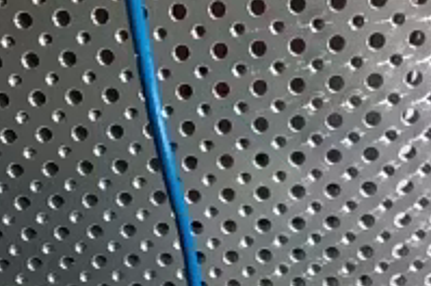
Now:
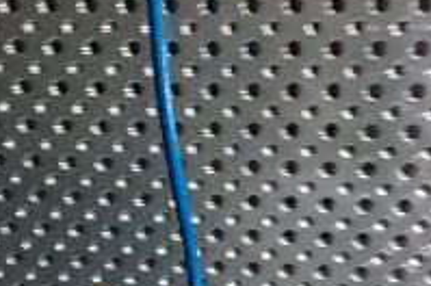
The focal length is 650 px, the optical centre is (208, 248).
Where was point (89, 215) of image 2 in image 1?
[12, 252]
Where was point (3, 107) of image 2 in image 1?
out of view
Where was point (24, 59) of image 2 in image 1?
out of view
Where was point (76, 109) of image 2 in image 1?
out of view
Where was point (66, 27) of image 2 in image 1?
out of view
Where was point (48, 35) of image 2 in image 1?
out of view
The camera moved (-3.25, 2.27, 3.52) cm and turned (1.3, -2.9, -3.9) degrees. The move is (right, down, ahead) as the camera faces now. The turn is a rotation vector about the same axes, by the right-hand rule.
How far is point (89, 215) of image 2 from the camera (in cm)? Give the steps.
Match in image 1: (12, 252)
Lens distortion: small
With the camera's turn undone = (12, 252) rotated by (-1.3, 2.9, 3.9) degrees = (47, 255)
Disparity in x = 47 - 89 = -42 px
Pixels from centre = 47 - 208 = -161 px
Depth = (focal length * move right - pixels from centre * move ahead) / disparity = (650 * (-3.25) - (-161) * 3.52) / (-42) = (-2112.5 - (-566.72)) / (-42) = -1545.78 / (-42) = 36.8 cm
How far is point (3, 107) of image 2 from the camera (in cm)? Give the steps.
Match in image 1: out of view, so can't triangulate
Depth by eye: about 34.9 cm
